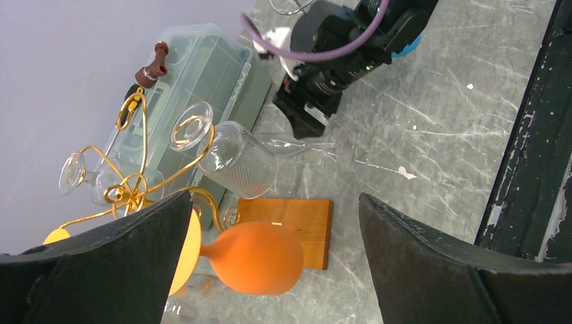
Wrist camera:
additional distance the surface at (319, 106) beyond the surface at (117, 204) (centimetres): 12.6
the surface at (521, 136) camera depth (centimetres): 41.6
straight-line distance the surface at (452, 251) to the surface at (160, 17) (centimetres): 78.7
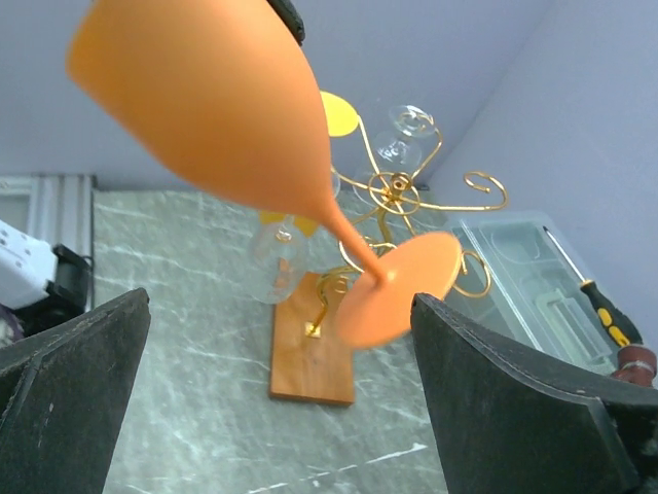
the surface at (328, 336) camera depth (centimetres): 68.6
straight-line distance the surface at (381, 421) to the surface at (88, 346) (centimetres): 60.7
